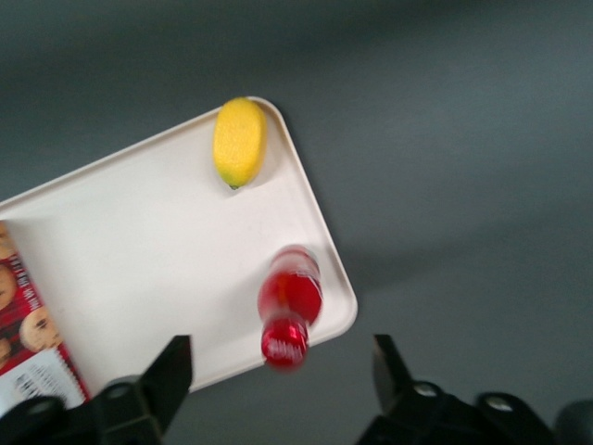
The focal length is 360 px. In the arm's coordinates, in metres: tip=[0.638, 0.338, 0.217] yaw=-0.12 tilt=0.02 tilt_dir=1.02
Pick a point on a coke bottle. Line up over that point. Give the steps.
Coke bottle: pixel (290, 311)
Spot straight below the gripper: (287, 276)
Offset right in the image ≈ 0.003 m
Offset up in the image ≈ -0.014 m
Image right, in the arm's axes = (cos(yaw), sin(yaw)) = (cos(-0.12), sin(-0.12)) = (0.993, -0.120)
Image up, in the arm's axes = (-sin(yaw), cos(yaw)) = (0.120, 0.993)
Move = offset right × image right + offset up × image up = 0.003 × (0.993, -0.120) + (-0.014) × (0.120, 0.993) = (0.001, -0.014) m
Target = tip + move = (0.638, 0.338) + (0.001, -0.014) = (0.639, 0.324) m
Distance to move = √(0.001² + (-0.014)²) = 0.014 m
Lined up to begin with (within 0.02 m)? 0.014 < 0.02, so yes
